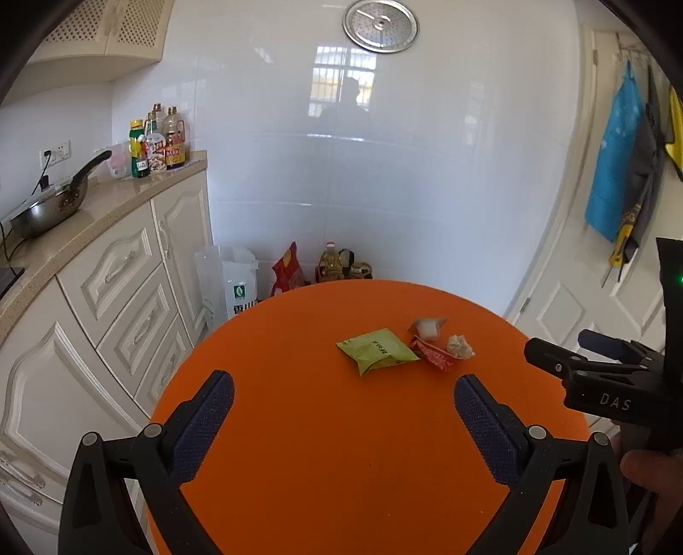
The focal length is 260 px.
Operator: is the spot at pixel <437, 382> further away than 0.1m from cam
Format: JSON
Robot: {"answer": true}
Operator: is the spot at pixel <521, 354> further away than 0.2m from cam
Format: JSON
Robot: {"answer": true}
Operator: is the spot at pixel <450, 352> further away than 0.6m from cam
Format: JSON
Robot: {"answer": false}
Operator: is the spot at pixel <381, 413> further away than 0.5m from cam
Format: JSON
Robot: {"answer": false}
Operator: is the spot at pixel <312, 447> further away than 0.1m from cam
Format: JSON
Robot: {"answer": true}
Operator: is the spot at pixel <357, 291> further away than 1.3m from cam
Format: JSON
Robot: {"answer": false}
